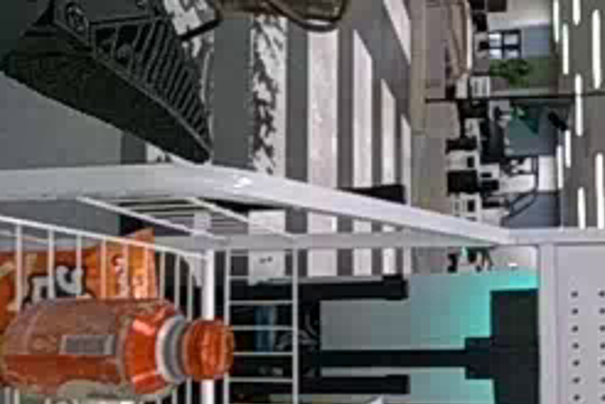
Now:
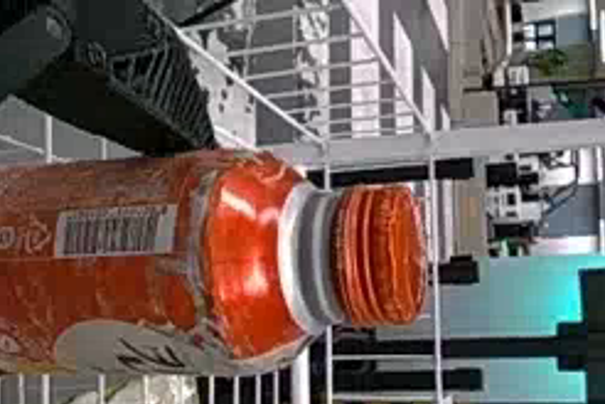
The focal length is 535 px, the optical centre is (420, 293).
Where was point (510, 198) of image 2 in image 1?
[470, 205]
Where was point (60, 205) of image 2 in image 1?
[63, 331]
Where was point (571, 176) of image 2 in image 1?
[531, 183]
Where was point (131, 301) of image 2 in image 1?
[93, 373]
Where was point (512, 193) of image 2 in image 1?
[473, 200]
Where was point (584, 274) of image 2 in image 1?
[494, 294]
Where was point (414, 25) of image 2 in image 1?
[375, 36]
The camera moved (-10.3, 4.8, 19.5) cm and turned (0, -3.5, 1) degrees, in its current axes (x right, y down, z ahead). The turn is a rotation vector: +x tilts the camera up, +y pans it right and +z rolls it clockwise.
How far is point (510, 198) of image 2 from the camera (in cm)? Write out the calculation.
Match in image 1: (470, 205)
Lens distortion: small
Corrected for the turn = (470, 205) rotated by (0, 3.5, -1) degrees = (502, 203)
Parallax in x = 502 - 510 = -8 px, too small to triangulate
Estimated depth ≈ 827.4 cm
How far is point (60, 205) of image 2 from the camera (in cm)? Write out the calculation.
Match in image 1: (63, 331)
Lens distortion: small
Corrected for the turn = (63, 331) rotated by (0, 3.5, -1) degrees = (109, 335)
Parallax in y = 335 - 205 = 130 px
Pixels from centre = 335 - 293 = 42 px
Depth = (focal length · move down - pixels from centre · move ahead) / parallax = (535 · 4.8 - 42 · 19.5) / 130 = (2568 - 819) / 130 = 1749 / 130 = 13.5 cm
